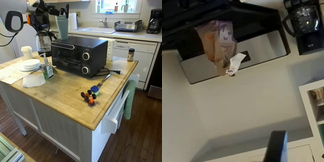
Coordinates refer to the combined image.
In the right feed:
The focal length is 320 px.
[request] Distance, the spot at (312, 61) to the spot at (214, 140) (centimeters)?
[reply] 102.0 centimeters
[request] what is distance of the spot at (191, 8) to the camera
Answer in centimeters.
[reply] 168.0 centimeters
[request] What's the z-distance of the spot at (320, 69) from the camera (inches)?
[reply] 85.6 inches
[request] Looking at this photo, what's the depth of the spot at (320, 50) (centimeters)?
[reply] 203.3 centimeters
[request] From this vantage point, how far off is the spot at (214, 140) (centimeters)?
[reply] 261.7 centimeters
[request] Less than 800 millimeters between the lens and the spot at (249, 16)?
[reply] No
